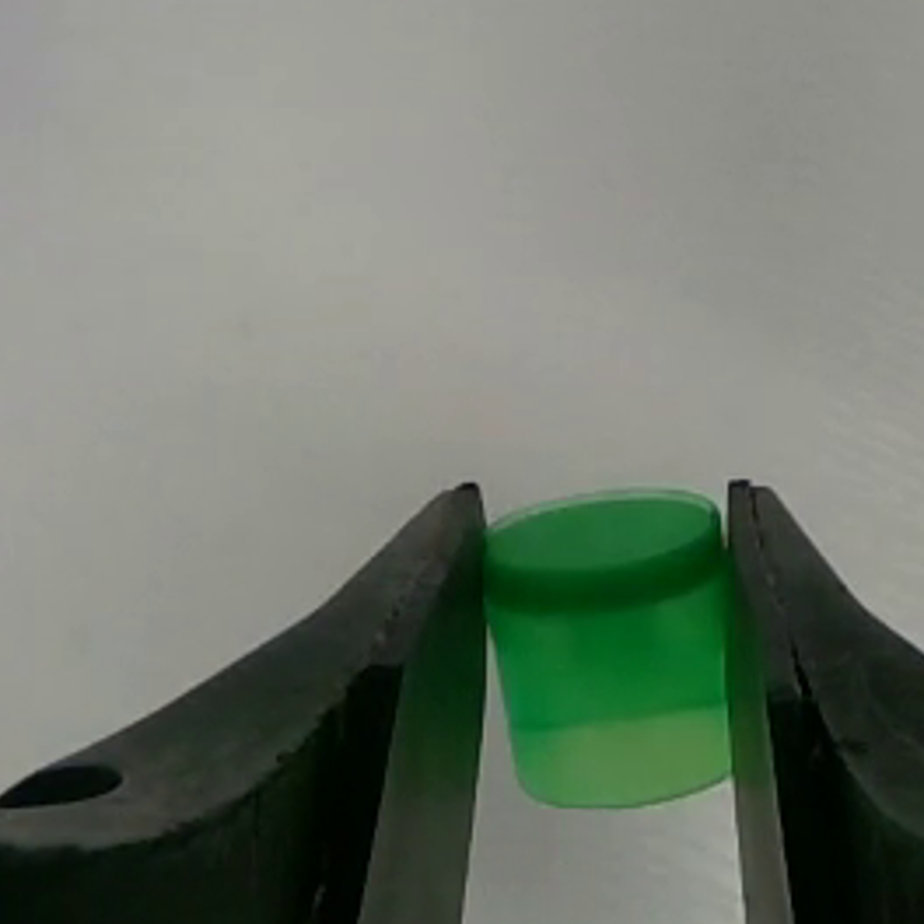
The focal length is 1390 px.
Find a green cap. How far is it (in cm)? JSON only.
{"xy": [607, 586], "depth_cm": 12.2}
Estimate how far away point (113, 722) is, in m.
0.276
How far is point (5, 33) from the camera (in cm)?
27.3
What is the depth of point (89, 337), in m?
0.273
